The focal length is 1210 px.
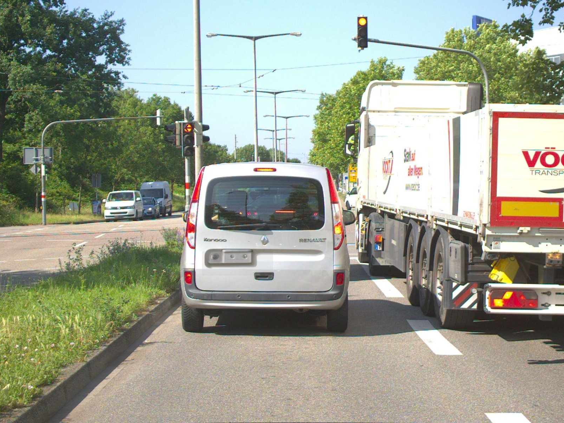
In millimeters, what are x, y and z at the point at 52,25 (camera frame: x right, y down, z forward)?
(-14919, -12020, 78469)

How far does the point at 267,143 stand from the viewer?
67593 millimetres

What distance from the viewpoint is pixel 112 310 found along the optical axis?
1150cm

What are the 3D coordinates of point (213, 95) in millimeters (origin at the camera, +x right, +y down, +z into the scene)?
(-1806, -3034, 31800)

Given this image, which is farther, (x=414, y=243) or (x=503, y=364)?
(x=414, y=243)

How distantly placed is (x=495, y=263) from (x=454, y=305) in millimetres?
2509

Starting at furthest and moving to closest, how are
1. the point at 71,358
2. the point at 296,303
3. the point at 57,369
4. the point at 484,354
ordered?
the point at 296,303
the point at 484,354
the point at 71,358
the point at 57,369

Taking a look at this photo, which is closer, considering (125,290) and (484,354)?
(484,354)

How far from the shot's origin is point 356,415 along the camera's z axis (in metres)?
8.09

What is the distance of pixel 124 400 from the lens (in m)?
8.65

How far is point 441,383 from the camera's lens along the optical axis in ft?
31.5

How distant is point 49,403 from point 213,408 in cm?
122

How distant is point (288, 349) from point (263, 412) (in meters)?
3.20

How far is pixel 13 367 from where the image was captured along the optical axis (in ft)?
28.3

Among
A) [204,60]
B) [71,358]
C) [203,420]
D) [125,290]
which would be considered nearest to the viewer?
[203,420]

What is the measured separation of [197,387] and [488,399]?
2215 mm

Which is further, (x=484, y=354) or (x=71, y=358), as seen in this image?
(x=484, y=354)

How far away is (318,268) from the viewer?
12155 mm

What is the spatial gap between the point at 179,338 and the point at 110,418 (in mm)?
4253

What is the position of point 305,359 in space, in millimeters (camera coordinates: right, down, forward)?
(207, 1318, 10812)

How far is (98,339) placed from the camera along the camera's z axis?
34.8ft

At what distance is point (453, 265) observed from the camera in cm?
1287

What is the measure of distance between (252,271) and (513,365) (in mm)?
2955
